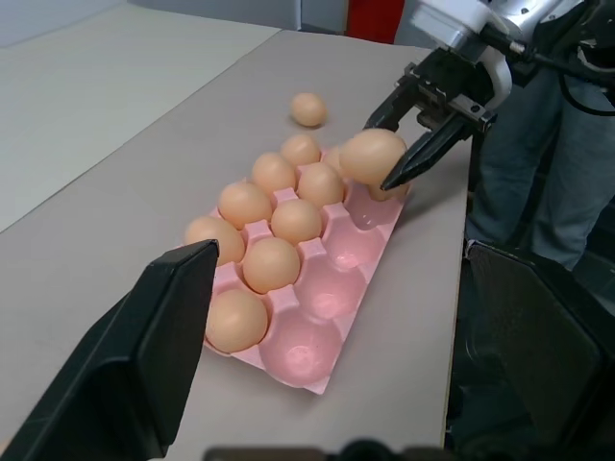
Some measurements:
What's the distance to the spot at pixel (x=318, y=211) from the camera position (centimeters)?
The spot at pixel (x=318, y=211) sits about 29.1 centimeters away.
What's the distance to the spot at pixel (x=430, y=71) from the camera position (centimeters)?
That's 28.8 centimeters.
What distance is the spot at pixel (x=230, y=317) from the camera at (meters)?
I'd say 0.216 meters.
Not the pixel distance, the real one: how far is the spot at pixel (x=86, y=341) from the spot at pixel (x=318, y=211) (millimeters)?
I get 235 millimeters.
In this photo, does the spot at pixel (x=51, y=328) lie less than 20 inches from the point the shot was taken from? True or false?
true
